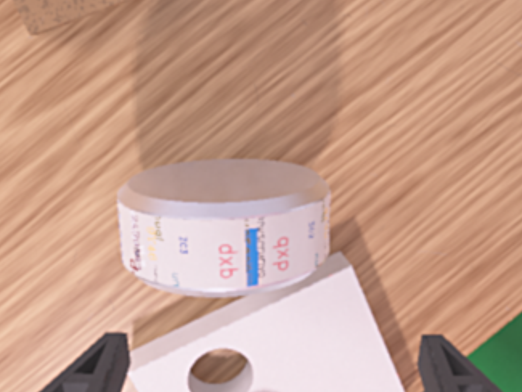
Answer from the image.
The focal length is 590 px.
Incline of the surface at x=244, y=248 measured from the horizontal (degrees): 3
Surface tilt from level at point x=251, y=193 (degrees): 89
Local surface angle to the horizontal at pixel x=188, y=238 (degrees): 22
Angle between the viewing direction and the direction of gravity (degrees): 17
